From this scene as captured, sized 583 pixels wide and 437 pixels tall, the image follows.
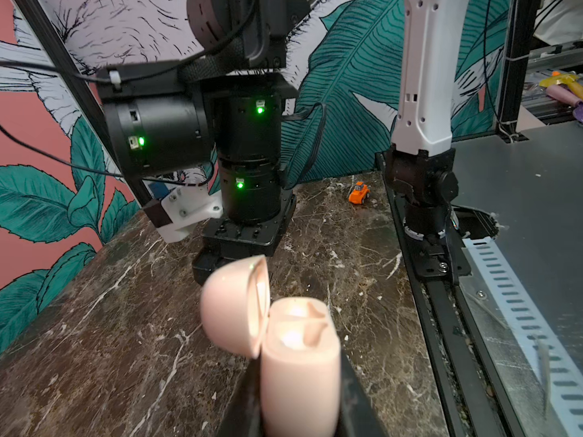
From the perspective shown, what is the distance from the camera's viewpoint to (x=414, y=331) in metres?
0.337

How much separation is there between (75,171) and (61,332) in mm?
394

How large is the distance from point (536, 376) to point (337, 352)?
1.078ft

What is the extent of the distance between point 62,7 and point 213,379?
828mm

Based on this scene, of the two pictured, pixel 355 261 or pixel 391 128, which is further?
pixel 391 128

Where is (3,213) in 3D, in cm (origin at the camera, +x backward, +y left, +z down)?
(-56.3, 58.2, -1.0)

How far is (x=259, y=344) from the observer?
7.3cm

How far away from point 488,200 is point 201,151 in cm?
49.6

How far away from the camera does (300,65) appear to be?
2.022 feet

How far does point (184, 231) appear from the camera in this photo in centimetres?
28.9

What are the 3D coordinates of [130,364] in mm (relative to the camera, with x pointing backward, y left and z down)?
(-413, 236, 200)

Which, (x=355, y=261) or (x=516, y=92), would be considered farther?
(x=516, y=92)

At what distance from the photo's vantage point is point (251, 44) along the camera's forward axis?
0.168 meters

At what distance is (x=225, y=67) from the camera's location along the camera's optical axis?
0.582 feet

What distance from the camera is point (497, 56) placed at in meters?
0.559

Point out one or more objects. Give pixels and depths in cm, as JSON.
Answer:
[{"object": "orange toy car", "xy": [358, 193], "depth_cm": 55.5}, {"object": "lid", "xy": [238, 308], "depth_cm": 7.3}]

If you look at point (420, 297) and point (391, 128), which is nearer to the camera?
point (420, 297)

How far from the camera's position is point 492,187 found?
1.612 ft
